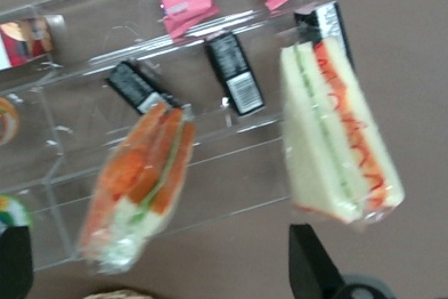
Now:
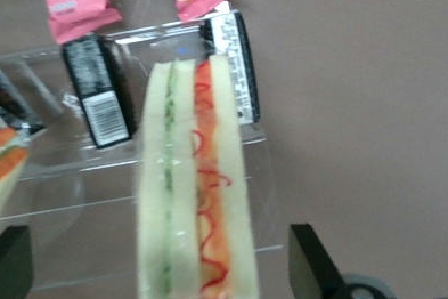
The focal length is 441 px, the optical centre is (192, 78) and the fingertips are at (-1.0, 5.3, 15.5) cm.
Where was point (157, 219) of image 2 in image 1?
[325, 154]
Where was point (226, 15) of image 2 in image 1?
[326, 5]
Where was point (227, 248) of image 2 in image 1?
[379, 166]
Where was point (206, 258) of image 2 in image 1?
[366, 174]
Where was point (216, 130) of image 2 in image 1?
[346, 91]
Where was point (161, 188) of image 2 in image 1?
[321, 134]
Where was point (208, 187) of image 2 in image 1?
[352, 130]
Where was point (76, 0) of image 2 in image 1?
[188, 2]
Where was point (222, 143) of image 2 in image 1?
[353, 99]
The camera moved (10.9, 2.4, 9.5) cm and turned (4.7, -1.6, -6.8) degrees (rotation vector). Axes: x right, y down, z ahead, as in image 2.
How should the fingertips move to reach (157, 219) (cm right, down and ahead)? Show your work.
Match in image 1: (325, 154)
Lens distortion: small
Corrected for the turn = (325, 154) rotated by (-4.7, 1.6, 6.8) degrees = (329, 209)
Disparity in x = 329 - 157 = 172 px
Pixels from centre = 329 - 192 = 137 px
Depth = (focal length * move right - pixels from centre * move ahead) / disparity = (441 * 10.9 - 137 * 9.5) / 172 = (4806.9 - 1301.5) / 172 = 3505.4 / 172 = 20.4 cm
Right of the camera = (x - centre x) * depth / focal length = (157 - 192) * 20.4 / 441 = -1.6 cm
Down from the camera = (y - centre y) * depth / focal length = (219 - 78) * 20.4 / 441 = 6.5 cm
Offset = (right, down, depth) - fingertips = (-1.6, 6.5, 20.4) - (-1.0, 5.3, 15.5) = (-0.6, 1.2, 4.9) cm
Would the fingertips close on that exact spot? no
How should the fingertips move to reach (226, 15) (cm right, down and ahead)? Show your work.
Match in image 1: (326, 5)
Lens distortion: small
Corrected for the turn = (326, 5) rotated by (-4.7, 1.6, 6.8) degrees = (344, 58)
Disparity in x = 344 - 226 = 118 px
Pixels from centre = 344 - 192 = 152 px
Depth = (focal length * move right - pixels from centre * move ahead) / disparity = (441 * 10.9 - 152 * 9.5) / 118 = (4806.9 - 1444) / 118 = 3362.9 / 118 = 28.5 cm
Right of the camera = (x - centre x) * depth / focal length = (226 - 192) * 28.5 / 441 = 2.2 cm
Down from the camera = (y - centre y) * depth / focal length = (15 - 78) * 28.5 / 441 = -4.1 cm
Offset = (right, down, depth) - fingertips = (2.2, -4.1, 28.5) - (-1.0, 5.3, 15.5) = (3.2, -9.4, 13.0) cm
Would the fingertips close on that exact spot? no
